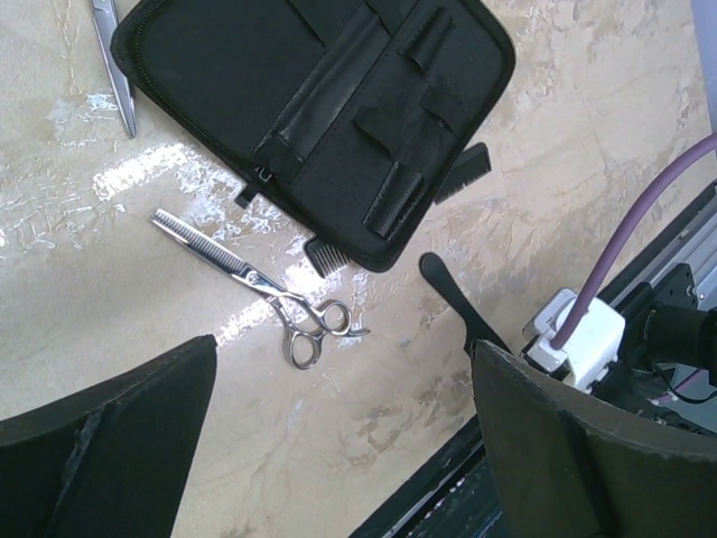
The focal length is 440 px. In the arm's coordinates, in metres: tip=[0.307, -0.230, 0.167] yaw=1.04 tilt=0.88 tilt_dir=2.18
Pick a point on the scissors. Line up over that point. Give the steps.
Scissors: pixel (205, 247)
Going straight down, the gripper lands at: (241, 295)
Gap right in the picture ≈ -0.022 m
Gap up in the picture ≈ 0.031 m
Picture right, in the arm's axes = (cos(yaw), sin(yaw)) = (cos(1.04), sin(1.04)) = (0.506, 0.862)
Picture up, in the arm's axes = (-sin(yaw), cos(yaw)) = (-0.862, 0.506)
Move = gap right · picture right + gap up · picture up = -0.022 · (0.506, 0.862) + 0.031 · (-0.862, 0.506) = (-0.038, -0.003) m
New position = tip + move = (0.307, -0.230) + (-0.038, -0.003) = (0.269, -0.233) m
Length of the move = √((-0.038)² + (-0.003)²) = 0.038 m
Already lined up (within 0.02 m)? 0.038 ≥ 0.02, so no
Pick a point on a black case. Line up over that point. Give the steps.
Black case: pixel (342, 105)
Going straight down, the gripper lands at: (241, 295)
Gap right in the picture ≈ 0.065 m
Gap up in the picture ≈ 0.126 m
Picture right, in the arm's axes = (cos(yaw), sin(yaw)) = (cos(1.04), sin(1.04)) = (0.506, 0.862)
Picture up, in the arm's axes = (-sin(yaw), cos(yaw)) = (-0.862, 0.506)
Move = gap right · picture right + gap up · picture up = 0.065 · (0.506, 0.862) + 0.126 · (-0.862, 0.506) = (-0.076, 0.120) m
New position = tip + move = (0.307, -0.230) + (-0.076, 0.120) = (0.231, -0.110) m
Length of the move = √((-0.076)² + 0.120²) = 0.142 m
Already lined up (within 0.02 m)? 0.142 ≥ 0.02, so no
